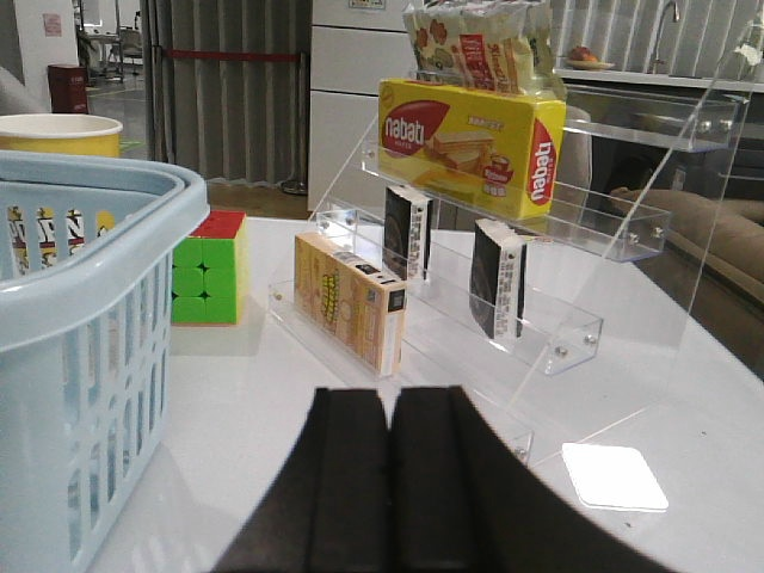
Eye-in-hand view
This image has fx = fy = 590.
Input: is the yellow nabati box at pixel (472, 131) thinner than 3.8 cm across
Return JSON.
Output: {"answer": false}
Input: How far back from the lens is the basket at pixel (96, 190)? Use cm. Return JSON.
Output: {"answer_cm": 37.7}
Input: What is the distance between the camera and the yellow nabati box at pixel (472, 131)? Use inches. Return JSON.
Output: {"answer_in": 19.1}
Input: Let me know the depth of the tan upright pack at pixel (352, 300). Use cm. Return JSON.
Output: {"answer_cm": 51.0}
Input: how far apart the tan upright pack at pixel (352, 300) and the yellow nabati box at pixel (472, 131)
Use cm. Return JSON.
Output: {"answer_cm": 17.3}
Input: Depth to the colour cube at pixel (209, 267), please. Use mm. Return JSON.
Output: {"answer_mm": 553}
